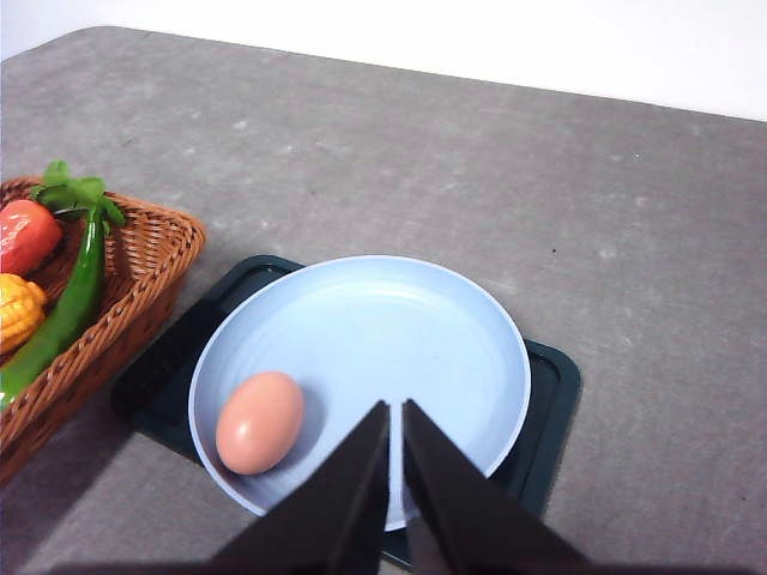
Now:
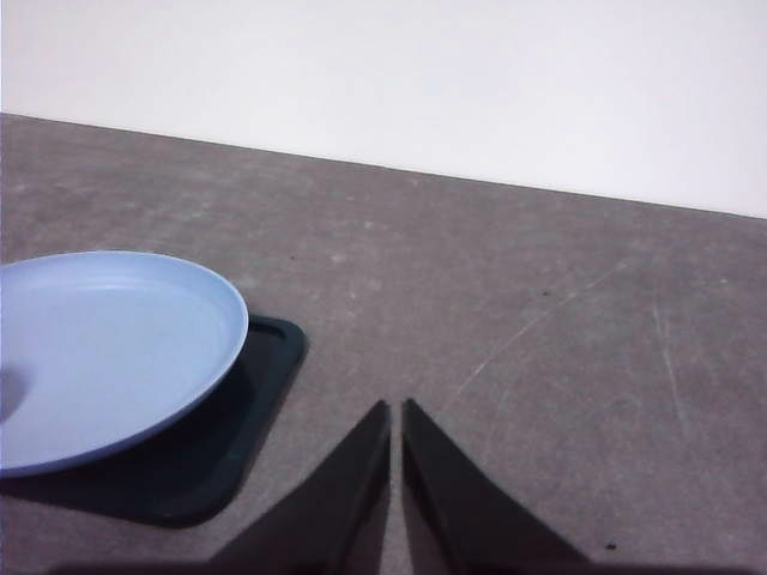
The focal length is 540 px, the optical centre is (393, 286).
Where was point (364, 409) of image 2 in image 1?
[653, 485]
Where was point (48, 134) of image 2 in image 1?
[302, 74]
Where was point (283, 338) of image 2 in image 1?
[558, 376]
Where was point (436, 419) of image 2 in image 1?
[740, 513]
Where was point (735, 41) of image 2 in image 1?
out of view
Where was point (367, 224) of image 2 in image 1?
[639, 201]
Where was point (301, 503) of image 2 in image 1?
on the gripper
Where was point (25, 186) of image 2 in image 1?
[292, 146]
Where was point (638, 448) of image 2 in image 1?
out of view
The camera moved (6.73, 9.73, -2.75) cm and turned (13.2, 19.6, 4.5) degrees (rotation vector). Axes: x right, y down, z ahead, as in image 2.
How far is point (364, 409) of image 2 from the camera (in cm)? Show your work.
Same point in image 1: (653, 485)
Lens distortion: small
Without the rotation = (653, 485) rotated by (-13.2, -19.6, -4.5) degrees = (485, 597)
Shift in y = 597 - 409 = 188 px
Pixels from centre = 597 - 286 = 311 px
Depth = (focal length * move down - pixels from centre * move ahead) / shift = (540 * 9.73 - 311 * (-2.75)) / 188 = (5254.2 - (-855.25)) / 188 = 6109.45 / 188 = 32.5 cm
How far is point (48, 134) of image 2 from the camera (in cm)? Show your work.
Same point in image 1: (302, 74)
Lens distortion: small
Without the rotation = (302, 74) rotated by (-13.2, -19.6, -4.5) degrees = (91, 207)
Shift in y = 207 - 134 = 73 px
Pixels from centre = 207 - 286 = -79 px
Depth = (focal length * move down - pixels from centre * move ahead) / shift = (540 * 9.73 - (-79) * (-2.75)) / 73 = (5254.2 - 217.25) / 73 = 5036.95 / 73 = 69.0 cm
